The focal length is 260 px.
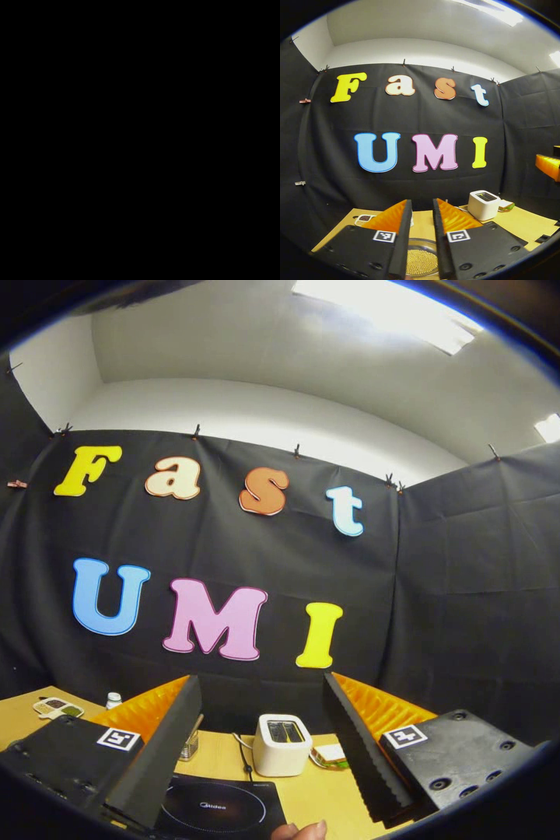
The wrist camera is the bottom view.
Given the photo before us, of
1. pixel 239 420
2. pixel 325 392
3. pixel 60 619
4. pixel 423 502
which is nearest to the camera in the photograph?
pixel 60 619

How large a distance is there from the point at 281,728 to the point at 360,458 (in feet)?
6.519

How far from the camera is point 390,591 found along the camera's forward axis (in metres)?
1.118

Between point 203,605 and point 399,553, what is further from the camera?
point 399,553

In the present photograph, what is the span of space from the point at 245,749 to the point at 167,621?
0.609 m

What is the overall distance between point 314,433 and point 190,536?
1.394 m

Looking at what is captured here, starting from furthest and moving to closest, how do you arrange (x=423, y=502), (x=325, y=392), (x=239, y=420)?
1. (x=325, y=392)
2. (x=239, y=420)
3. (x=423, y=502)

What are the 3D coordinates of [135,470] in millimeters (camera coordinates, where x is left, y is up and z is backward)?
(674, 490, -967)

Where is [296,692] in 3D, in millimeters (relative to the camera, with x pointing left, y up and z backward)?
(-79, -616, -895)

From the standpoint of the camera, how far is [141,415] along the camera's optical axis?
3.929 feet

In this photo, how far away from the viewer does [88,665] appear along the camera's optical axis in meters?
0.699

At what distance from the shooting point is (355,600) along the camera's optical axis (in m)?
1.064

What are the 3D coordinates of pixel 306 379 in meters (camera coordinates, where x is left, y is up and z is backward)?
(-0.299, 1.936, -1.777)

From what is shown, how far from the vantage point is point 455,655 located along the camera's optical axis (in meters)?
0.720

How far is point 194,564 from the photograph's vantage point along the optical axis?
0.960 metres

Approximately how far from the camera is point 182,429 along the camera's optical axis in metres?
1.266

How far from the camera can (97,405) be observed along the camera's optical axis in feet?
3.565

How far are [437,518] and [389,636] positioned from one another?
2.210 ft

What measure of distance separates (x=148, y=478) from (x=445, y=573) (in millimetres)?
1403

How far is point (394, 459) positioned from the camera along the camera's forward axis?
6.237 feet

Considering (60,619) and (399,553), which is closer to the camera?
(60,619)

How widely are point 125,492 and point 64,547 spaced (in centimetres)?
39.5
